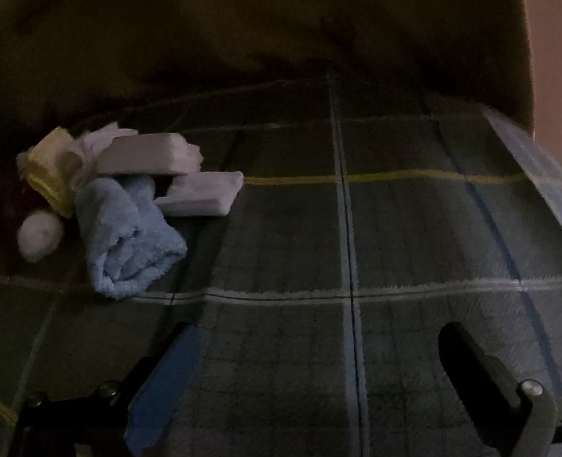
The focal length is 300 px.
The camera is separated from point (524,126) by thirty-five centimetres.
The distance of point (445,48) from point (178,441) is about fifty-three centimetres.
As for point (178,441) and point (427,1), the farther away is point (427,1).
